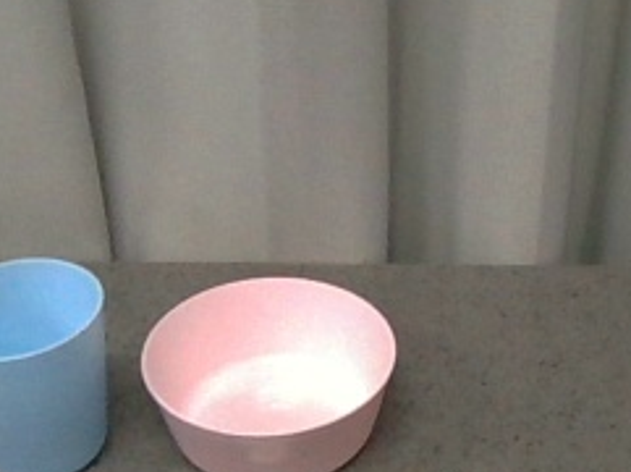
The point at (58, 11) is 16.2 cm above the tabletop.
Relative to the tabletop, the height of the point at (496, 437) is 0.0 cm.
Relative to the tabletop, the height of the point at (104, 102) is 10.2 cm.
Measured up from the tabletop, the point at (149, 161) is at 6.5 cm.
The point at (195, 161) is 6.8 cm above the tabletop.
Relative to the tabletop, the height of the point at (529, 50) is 13.8 cm.
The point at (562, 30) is 14.8 cm above the tabletop.
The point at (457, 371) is 0.0 cm above the tabletop.
